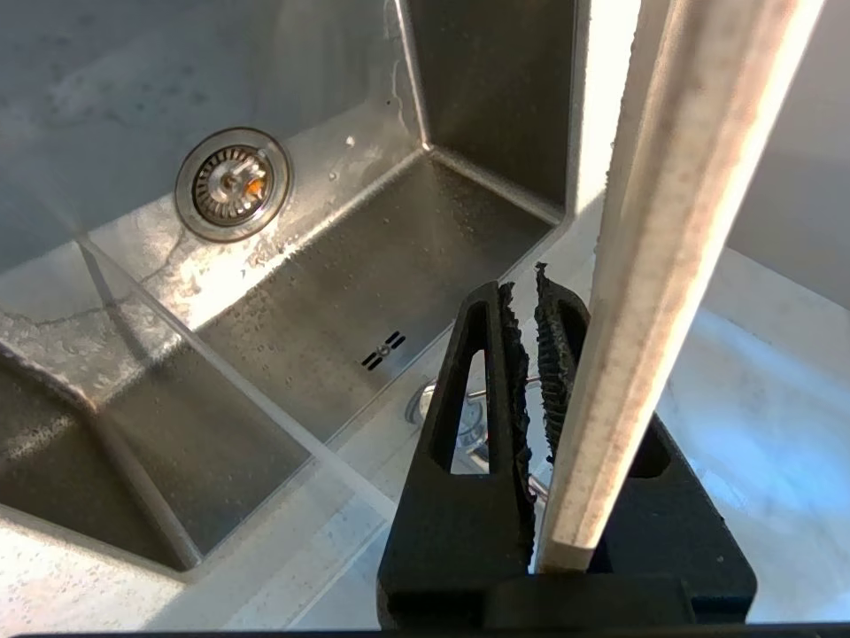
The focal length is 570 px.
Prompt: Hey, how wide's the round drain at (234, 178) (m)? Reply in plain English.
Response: The round drain at (234, 178) is roughly 0.115 m across.

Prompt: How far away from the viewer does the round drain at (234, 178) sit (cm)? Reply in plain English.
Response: The depth of the round drain at (234, 178) is 53.9 cm.

